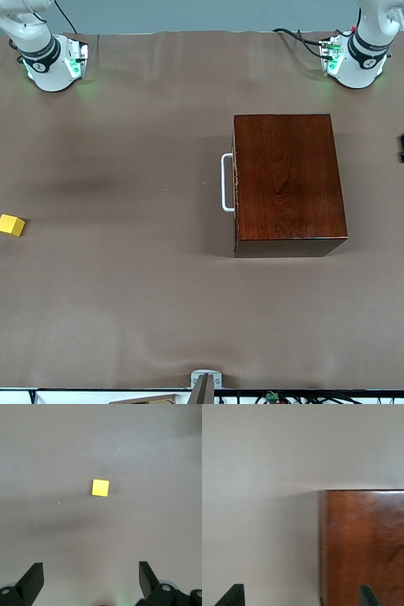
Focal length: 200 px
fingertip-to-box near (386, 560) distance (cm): 29.2
